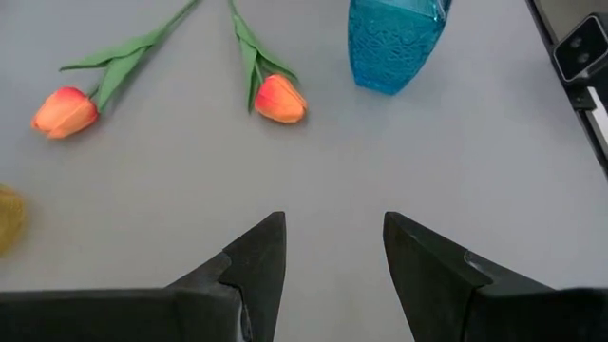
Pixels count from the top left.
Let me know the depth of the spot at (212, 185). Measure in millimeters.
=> 246 millimeters
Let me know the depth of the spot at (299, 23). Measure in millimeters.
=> 325 millimeters
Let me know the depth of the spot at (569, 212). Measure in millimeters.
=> 243 millimeters
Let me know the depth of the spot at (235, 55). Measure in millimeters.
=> 304 millimeters
